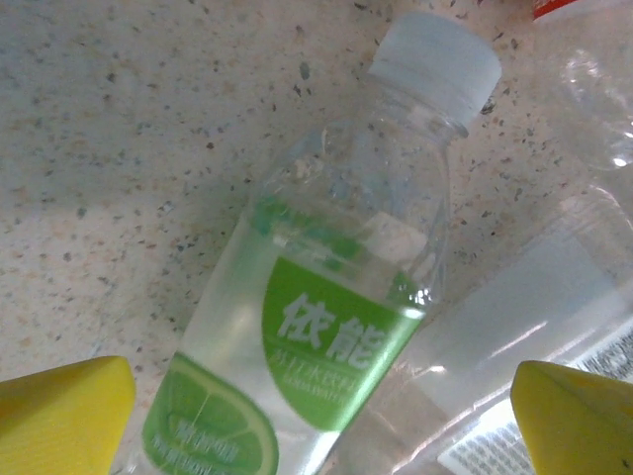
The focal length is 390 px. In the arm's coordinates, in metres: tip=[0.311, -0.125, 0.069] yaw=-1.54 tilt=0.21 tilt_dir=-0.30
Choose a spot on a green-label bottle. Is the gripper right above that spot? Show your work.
Green-label bottle: pixel (325, 336)
Spot straight below the gripper: (320, 370)
Gap right in the picture ≈ 0.001 m
Gap up in the picture ≈ 0.010 m
Picture right, in the arm's axes = (cos(yaw), sin(yaw)) = (cos(-1.54), sin(-1.54)) = (0.031, -1.000)
Picture up, in the arm's axes = (-sin(yaw), cos(yaw)) = (1.000, 0.031)
Move = gap right · picture right + gap up · picture up = 0.001 · (0.031, -1.000) + 0.010 · (1.000, 0.031) = (0.010, -0.001) m
Goal = tip + move = (0.311, -0.125) + (0.010, -0.001) = (0.321, -0.126) m
Distance to move = √(0.010² + (-0.001)²) = 0.010 m
Lined up (within 0.02 m)? 0.010 < 0.02, so yes
